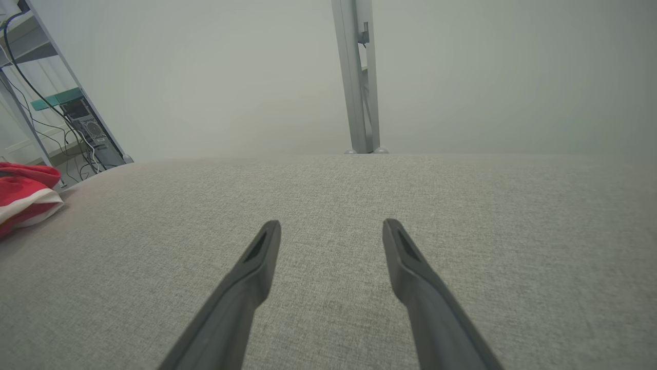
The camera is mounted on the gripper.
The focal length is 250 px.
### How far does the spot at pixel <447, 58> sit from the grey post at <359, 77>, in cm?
approx 17.8 cm

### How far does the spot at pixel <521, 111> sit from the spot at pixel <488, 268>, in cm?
approx 47.6 cm

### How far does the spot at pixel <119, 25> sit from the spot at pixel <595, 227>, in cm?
approx 104.2 cm

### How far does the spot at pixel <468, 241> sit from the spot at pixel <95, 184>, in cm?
approx 58.5 cm

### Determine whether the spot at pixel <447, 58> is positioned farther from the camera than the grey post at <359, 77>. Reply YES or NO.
NO.

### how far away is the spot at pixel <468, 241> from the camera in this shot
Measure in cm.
The camera is 17.4 cm from the spot at pixel <468, 241>.

